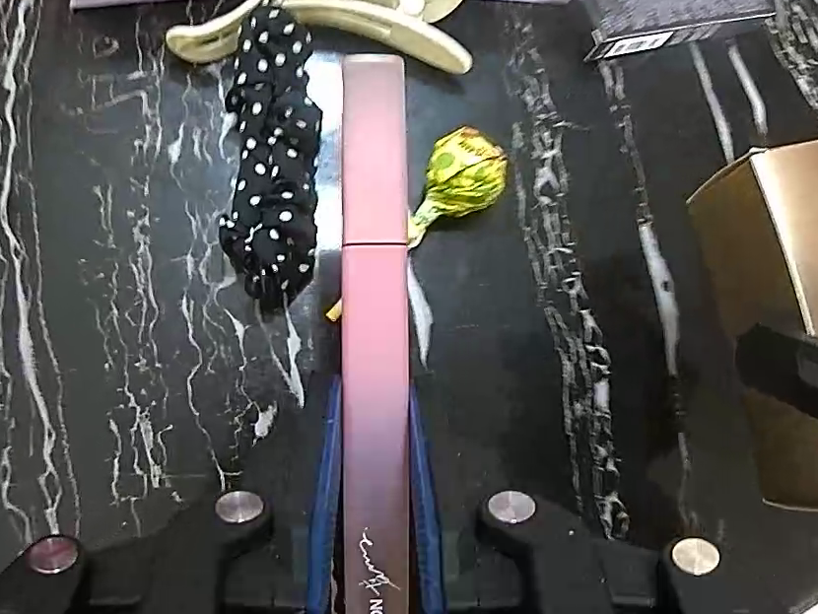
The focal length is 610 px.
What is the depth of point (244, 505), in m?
0.078
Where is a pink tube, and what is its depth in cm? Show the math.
Location: (378, 585)
Endpoints: (342, 364), (408, 363)
Apparent size = sqrt((408 - 342)^2 + (364 - 363)^2) = 66 px
Physical size: about 1.2 cm
Depth = focal length * physical size / apparent size = 610 * 1.2 / 66 = 11.1 cm
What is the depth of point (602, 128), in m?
0.224
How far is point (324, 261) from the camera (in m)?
0.197
